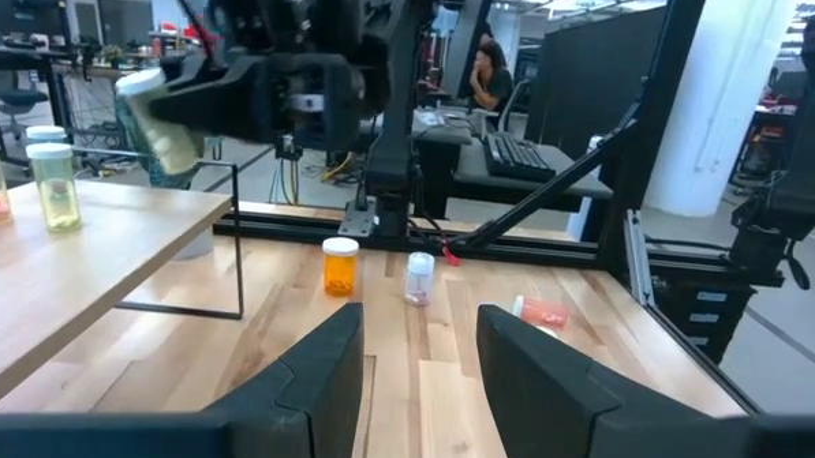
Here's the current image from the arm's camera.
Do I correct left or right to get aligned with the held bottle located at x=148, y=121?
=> left
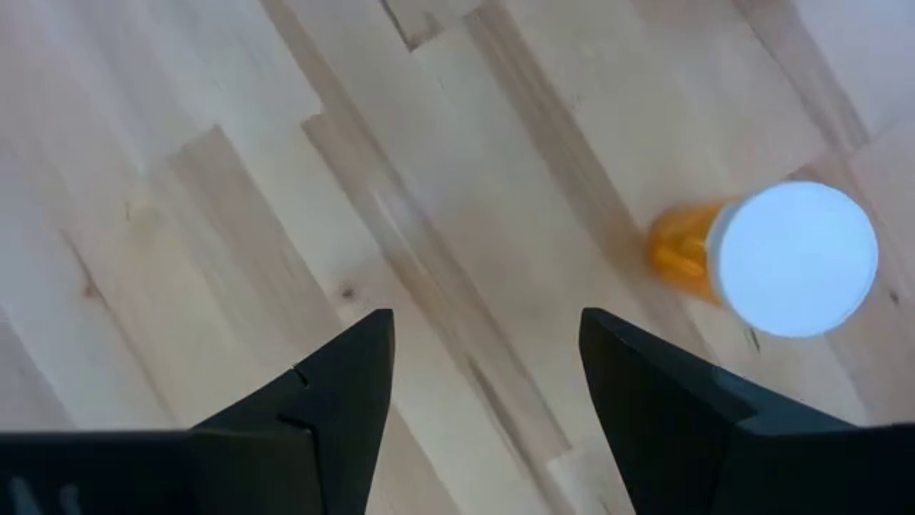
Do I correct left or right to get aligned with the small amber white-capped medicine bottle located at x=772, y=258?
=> right
